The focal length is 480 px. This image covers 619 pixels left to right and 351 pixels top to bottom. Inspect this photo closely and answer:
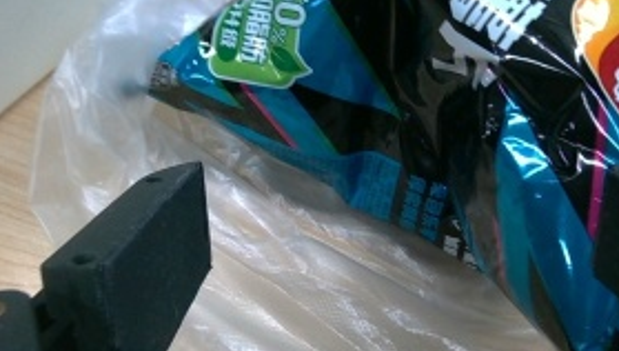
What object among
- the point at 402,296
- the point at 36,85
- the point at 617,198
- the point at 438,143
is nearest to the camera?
the point at 617,198

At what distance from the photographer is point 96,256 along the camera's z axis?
0.223 feet

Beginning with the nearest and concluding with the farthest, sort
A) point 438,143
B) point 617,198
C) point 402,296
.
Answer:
1. point 617,198
2. point 438,143
3. point 402,296

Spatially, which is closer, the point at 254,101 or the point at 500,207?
the point at 500,207

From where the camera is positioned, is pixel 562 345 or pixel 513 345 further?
pixel 513 345

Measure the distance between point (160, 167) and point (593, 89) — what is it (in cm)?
16.0

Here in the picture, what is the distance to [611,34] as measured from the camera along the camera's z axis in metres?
0.129

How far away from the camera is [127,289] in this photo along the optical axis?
7.1 cm

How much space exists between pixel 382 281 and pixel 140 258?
131 millimetres

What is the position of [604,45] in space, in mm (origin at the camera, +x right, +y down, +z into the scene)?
(83, -37, 127)

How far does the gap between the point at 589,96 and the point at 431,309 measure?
0.337 ft

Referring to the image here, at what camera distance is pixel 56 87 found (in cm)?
16.9

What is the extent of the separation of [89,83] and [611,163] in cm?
16.1

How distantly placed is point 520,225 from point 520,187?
0.010 meters

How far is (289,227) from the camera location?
0.198 metres

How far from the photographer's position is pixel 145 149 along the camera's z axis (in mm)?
203

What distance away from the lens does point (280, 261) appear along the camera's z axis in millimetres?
189

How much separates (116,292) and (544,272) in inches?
3.93

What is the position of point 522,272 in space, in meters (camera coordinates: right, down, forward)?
(0.058, 0.026, 0.126)

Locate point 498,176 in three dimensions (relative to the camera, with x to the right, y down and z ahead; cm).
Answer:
(5.4, 0.0, 13.2)

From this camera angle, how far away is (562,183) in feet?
0.390

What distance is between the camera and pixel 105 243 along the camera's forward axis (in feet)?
0.233

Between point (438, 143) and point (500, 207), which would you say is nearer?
point (500, 207)
